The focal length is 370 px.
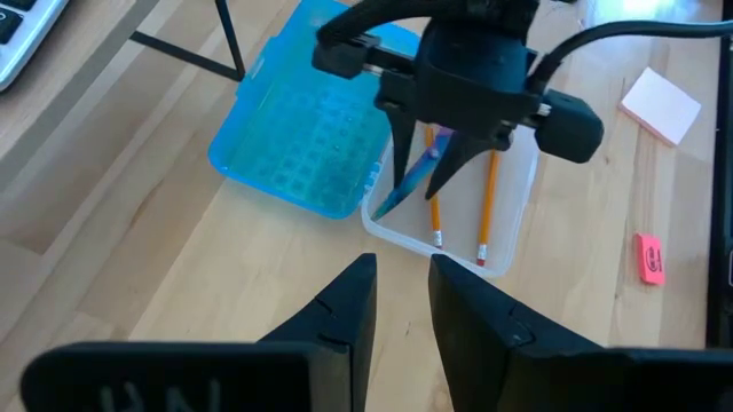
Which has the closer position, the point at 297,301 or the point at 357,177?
the point at 297,301

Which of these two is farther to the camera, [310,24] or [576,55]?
[576,55]

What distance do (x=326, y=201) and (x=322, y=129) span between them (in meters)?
0.075

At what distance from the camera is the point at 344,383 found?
0.054 m

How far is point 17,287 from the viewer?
284 millimetres

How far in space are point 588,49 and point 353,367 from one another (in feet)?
1.706

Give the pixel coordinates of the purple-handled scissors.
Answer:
(400, 188)

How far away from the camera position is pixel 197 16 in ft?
1.278

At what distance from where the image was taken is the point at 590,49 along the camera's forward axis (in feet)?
1.468

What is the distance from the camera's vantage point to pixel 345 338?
0.061 metres

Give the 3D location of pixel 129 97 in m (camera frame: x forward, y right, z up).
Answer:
(0.349, -0.228, 0.107)

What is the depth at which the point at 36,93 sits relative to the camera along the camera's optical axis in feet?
0.600

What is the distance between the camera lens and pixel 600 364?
1.44 inches

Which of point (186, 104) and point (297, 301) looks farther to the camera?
point (186, 104)

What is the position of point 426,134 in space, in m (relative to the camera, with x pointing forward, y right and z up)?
(0.368, 0.056, 0.075)

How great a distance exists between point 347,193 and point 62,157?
0.827 feet

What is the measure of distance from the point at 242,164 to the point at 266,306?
129 mm

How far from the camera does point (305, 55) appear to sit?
385 mm
